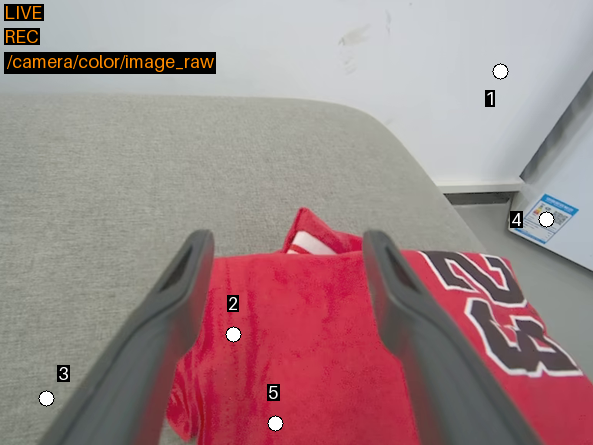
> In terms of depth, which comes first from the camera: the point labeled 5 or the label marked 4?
the point labeled 5
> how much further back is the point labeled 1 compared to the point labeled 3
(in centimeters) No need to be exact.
about 50cm
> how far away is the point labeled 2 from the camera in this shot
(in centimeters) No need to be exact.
about 16cm
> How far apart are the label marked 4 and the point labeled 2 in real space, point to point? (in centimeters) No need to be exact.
about 83cm
